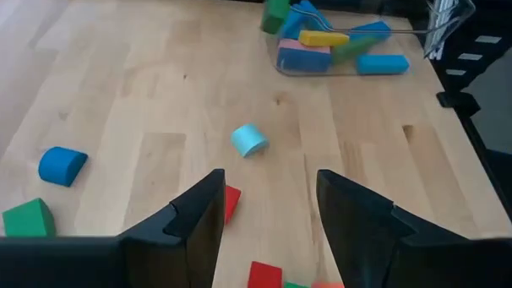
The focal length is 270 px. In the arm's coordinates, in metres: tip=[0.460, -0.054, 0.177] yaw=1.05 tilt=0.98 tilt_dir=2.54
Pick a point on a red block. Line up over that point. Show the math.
Red block: at (266, 274)
Spot straight below the gripper: (235, 271)
Offset right in the picture ~ 0.027 m
Offset up in the picture ~ -0.004 m
Picture right, in the arm's axes = (cos(yaw), sin(yaw)) = (cos(1.05), sin(1.05)) = (0.498, 0.867)
Picture up, in the arm's axes = (-sin(yaw), cos(yaw)) = (-0.867, 0.498)
Move = offset right * picture right + offset up * picture up = 0.027 * (0.498, 0.867) + (-0.004) * (-0.867, 0.498) = (0.017, 0.021) m
New position = tip + move = (0.460, -0.054) + (0.017, 0.021) = (0.477, -0.033) m
Distance to move = sqrt(0.017**2 + 0.021**2) = 0.027 m
Lined up before the move (within 0.02 m)? 0.027 >= 0.02, so no
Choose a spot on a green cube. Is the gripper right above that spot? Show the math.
Green cube: at (28, 220)
Spot straight below the gripper: (235, 271)
Offset right in the picture ~ -0.185 m
Offset up in the picture ~ 0.032 m
Picture right, in the arm's axes = (cos(yaw), sin(yaw)) = (cos(1.05), sin(1.05)) = (0.498, 0.867)
Picture up, in the arm's axes = (-sin(yaw), cos(yaw)) = (-0.867, 0.498)
Move = offset right * picture right + offset up * picture up = -0.185 * (0.498, 0.867) + 0.032 * (-0.867, 0.498) = (-0.120, -0.144) m
New position = tip + move = (0.460, -0.054) + (-0.120, -0.144) = (0.340, -0.198) m
Distance to move = sqrt((-0.120)**2 + (-0.144)**2) = 0.187 m
Lined up (within 0.02 m)? 0.187 >= 0.02, so no
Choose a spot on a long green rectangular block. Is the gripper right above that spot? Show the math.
Long green rectangular block: at (274, 20)
Spot straight below the gripper: (235, 271)
Offset right in the picture ~ 0.013 m
Offset up in the picture ~ 0.141 m
Picture right, in the arm's axes = (cos(yaw), sin(yaw)) = (cos(1.05), sin(1.05)) = (0.498, 0.867)
Picture up, in the arm's axes = (-sin(yaw), cos(yaw)) = (-0.867, 0.498)
Move = offset right * picture right + offset up * picture up = 0.013 * (0.498, 0.867) + 0.141 * (-0.867, 0.498) = (-0.116, 0.081) m
New position = tip + move = (0.460, -0.054) + (-0.116, 0.081) = (0.344, 0.027) m
Distance to move = sqrt((-0.116)**2 + 0.081**2) = 0.141 m
Lined up (within 0.02 m)? 0.141 >= 0.02, so no
